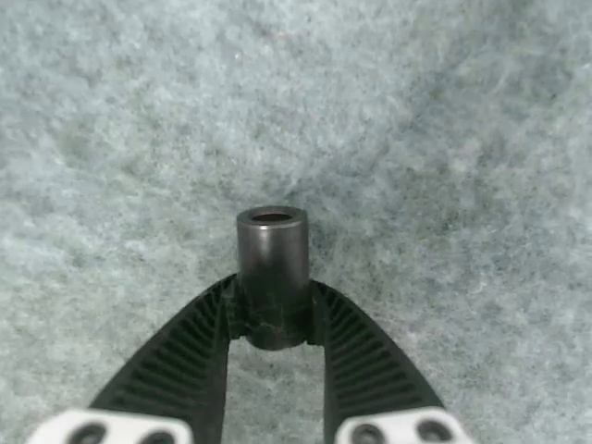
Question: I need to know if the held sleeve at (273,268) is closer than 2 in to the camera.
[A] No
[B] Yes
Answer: A

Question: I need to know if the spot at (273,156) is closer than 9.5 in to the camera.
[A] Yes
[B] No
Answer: A

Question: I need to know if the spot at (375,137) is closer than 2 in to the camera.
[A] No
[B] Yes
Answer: A

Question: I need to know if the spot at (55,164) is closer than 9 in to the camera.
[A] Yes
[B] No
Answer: A

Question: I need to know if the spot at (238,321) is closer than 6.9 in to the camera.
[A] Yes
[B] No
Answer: A

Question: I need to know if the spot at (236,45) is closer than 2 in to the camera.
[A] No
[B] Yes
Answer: A

